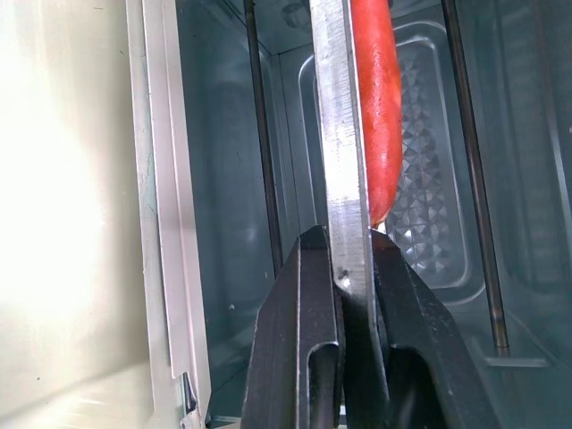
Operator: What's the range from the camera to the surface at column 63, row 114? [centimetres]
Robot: 15.4
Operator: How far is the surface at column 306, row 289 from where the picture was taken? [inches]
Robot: 2.6
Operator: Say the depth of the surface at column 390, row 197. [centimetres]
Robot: 9.5
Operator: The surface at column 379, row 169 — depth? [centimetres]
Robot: 9.2
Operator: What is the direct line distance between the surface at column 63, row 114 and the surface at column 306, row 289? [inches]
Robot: 5.7
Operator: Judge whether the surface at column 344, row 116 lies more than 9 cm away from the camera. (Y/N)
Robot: N
